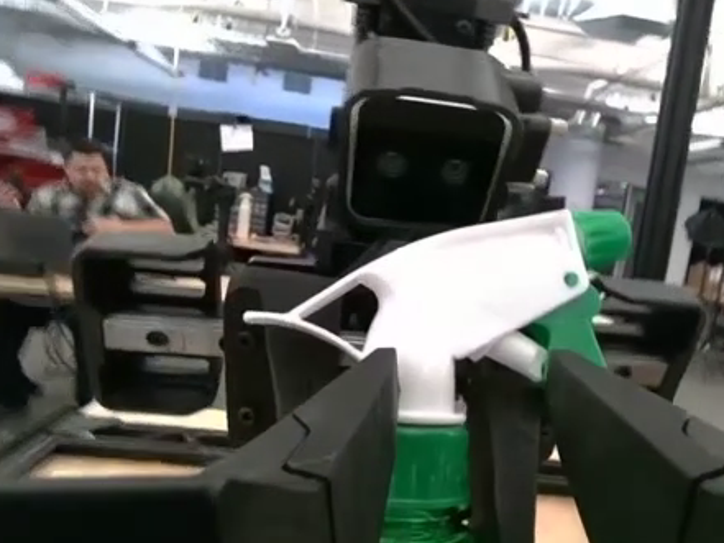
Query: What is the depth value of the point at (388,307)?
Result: Looks like 4.3 inches.
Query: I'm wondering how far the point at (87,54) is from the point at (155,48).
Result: Around 22.3 inches.
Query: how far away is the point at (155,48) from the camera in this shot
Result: It's about 192.1 inches away.
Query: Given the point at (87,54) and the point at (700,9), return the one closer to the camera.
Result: It's the point at (700,9).
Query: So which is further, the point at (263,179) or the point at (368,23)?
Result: The point at (263,179), it's more distant.
